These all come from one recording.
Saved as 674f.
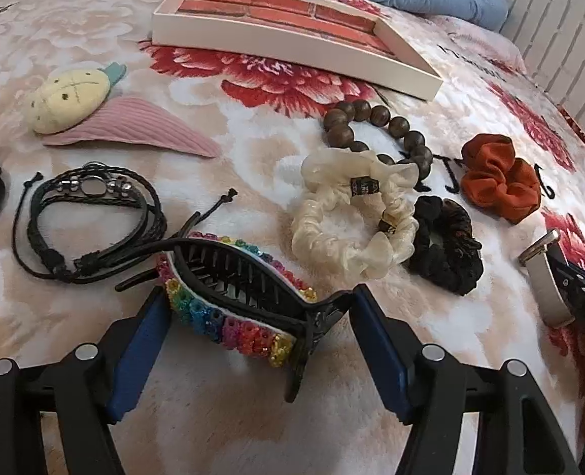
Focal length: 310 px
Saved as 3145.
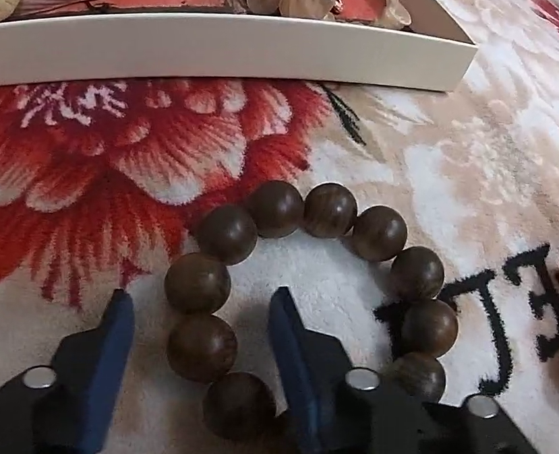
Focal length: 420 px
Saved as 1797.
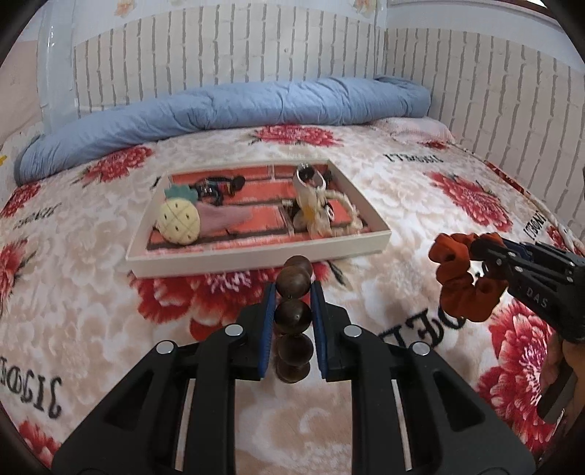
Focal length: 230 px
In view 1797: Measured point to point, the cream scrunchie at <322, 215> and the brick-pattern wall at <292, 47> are 115.3 cm apart.
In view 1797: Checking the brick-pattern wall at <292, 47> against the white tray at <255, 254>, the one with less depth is the white tray.
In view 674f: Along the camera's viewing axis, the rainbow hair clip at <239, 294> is 10.6 cm out.
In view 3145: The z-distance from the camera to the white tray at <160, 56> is 16.1 cm.
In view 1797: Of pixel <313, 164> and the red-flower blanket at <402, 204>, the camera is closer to the red-flower blanket at <402, 204>.
